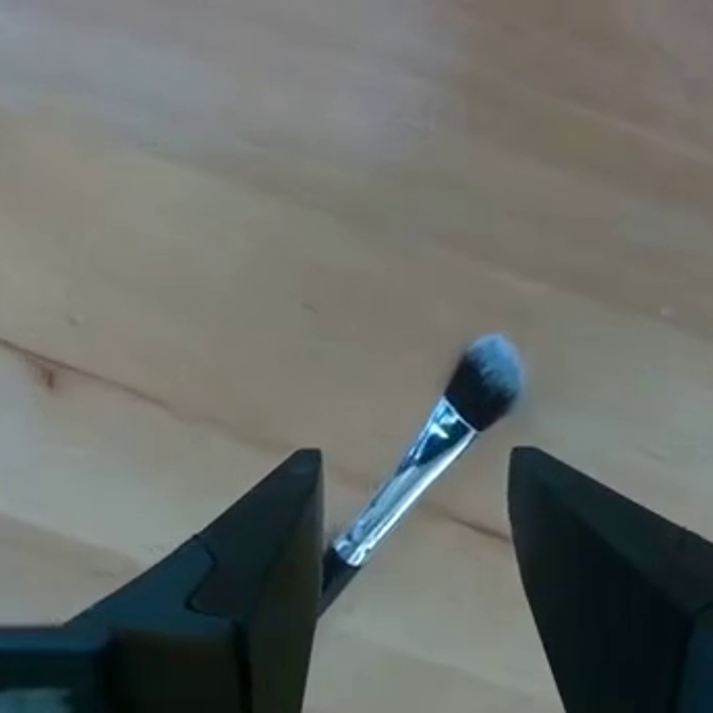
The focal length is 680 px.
How much further along its pointing direction must the tool tip go to reach the level of the grey-tipped brush @ 436,448?
Still 0.7 inches.
What's the left-right separation from the fingertips to the grey-tipped brush @ 436,448?
Just about 0.1 inches to the right.
